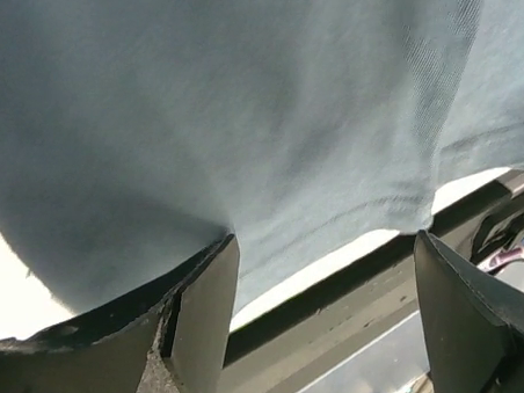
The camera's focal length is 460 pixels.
The straight-line distance between the gripper tips and the slate blue-grey cloth t-shirt at (179, 75) is 7 cm.
